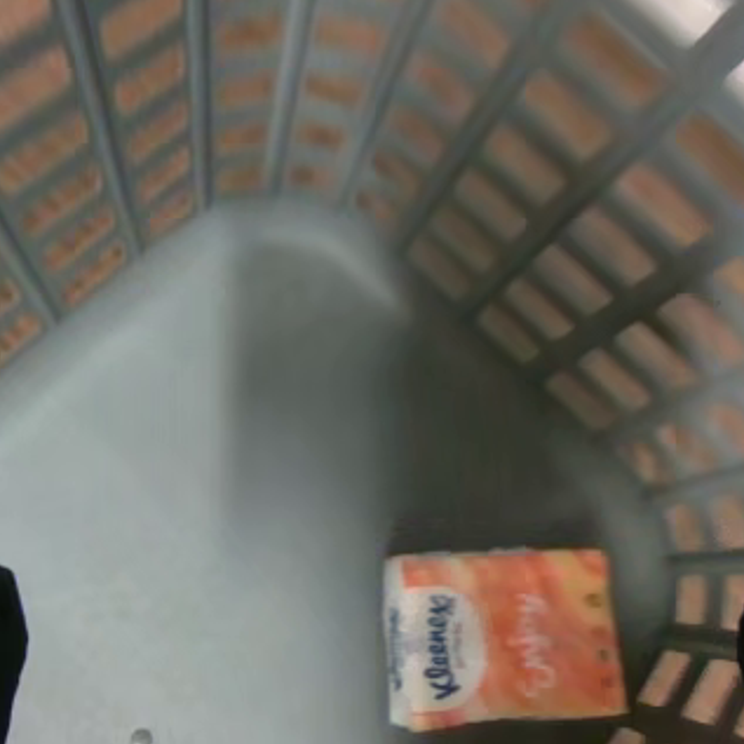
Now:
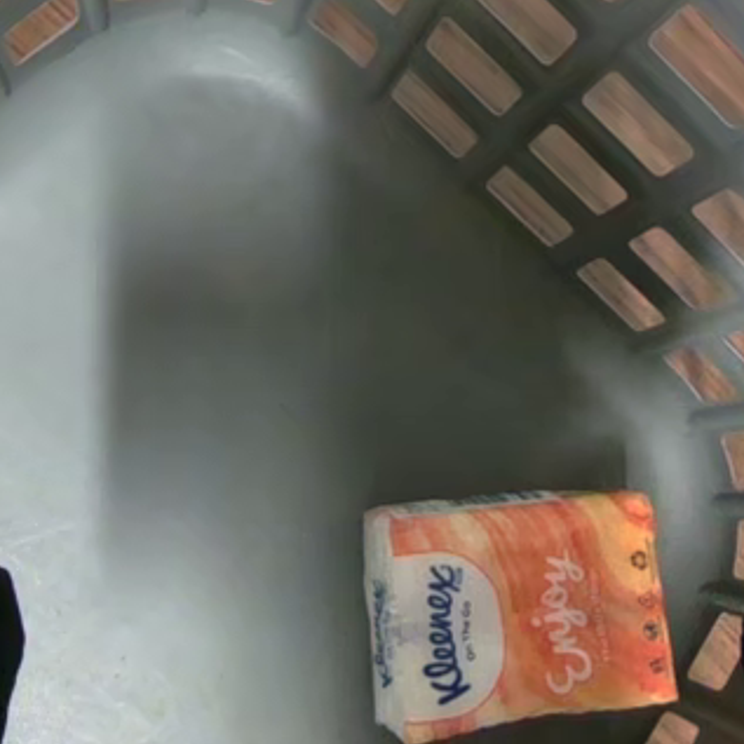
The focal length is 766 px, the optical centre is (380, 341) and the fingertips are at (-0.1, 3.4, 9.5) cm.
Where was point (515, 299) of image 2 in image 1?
[507, 405]
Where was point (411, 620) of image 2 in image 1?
[416, 636]
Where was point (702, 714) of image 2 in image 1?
[646, 727]
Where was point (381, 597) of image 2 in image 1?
[394, 620]
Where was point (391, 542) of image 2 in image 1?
[403, 578]
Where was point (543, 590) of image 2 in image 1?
[517, 618]
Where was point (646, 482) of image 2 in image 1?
[610, 546]
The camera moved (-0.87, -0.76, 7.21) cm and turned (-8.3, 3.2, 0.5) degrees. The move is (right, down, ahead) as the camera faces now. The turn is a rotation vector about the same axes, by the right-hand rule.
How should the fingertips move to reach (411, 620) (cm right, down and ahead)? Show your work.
Same point in image 1: (416, 636)
Lens distortion: small
Without the rotation = (416, 636) rotated by (8.3, -3.2, -0.5) degrees = (374, 514)
Shift in y = 514 - 620 = -106 px
Pixels from centre = 514 - 341 = 173 px
Depth = (focal length * move down - pixels from centre * move ahead) / shift = (766 * (-0.76) - 173 * 7.21) / (-106) = (-582.16 - 1247.33) / (-106) = -1829.49 / (-106) = 17.3 cm
Right of the camera = (x - centre x) * depth / focal length = (411 - 380) * 17.3 / 766 = 0.7 cm
Down from the camera = (y - centre y) * depth / focal length = (620 - 341) * 17.3 / 766 = 6.3 cm
Offset = (right, down, depth) - fingertips = (0.7, 6.3, 17.3) - (-0.1, 3.4, 9.5) = (0.8, 2.9, 7.8) cm
Between the fingers? no
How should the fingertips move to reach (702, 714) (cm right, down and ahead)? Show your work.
Same point in image 1: (646, 727)
Lens distortion: small
Without the rotation = (646, 727) rotated by (8.3, -3.2, -0.5) degrees = (588, 589)
Shift in y = 589 - 714 = -125 px
Pixels from centre = 589 - 341 = 248 px
Depth = (focal length * move down - pixels from centre * move ahead) / shift = (766 * (-0.76) - 248 * 7.21) / (-125) = (-582.16 - 1788.08) / (-125) = -2370.24 / (-125) = 19.0 cm
Right of the camera ≈ 8.1 cm
Down from the camera ≈ 9.4 cm
Offset = (right, down, depth) - fingertips = (8.1, 9.4, 19.0) - (-0.1, 3.4, 9.5) = (8.2, 6.0, 9.5) cm
Between the fingers? no
